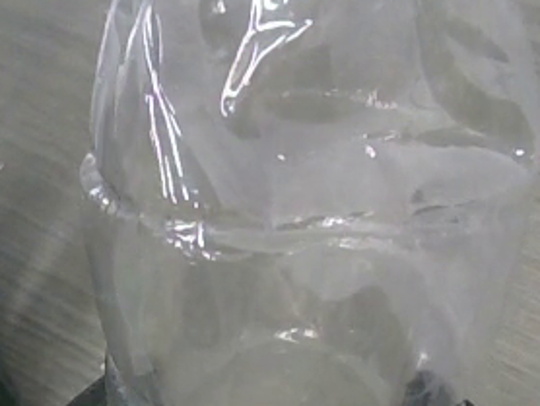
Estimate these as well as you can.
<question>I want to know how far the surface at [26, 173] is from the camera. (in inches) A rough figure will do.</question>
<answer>Its depth is about 12 inches.</answer>
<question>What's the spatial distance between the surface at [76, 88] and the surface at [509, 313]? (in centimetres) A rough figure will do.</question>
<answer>Close to 19 centimetres.</answer>
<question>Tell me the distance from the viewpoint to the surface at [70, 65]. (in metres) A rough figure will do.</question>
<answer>Estimated at 0.31 metres.</answer>
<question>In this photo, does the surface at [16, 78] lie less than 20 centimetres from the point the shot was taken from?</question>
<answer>No</answer>
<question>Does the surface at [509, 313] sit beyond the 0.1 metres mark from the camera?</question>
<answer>Yes</answer>
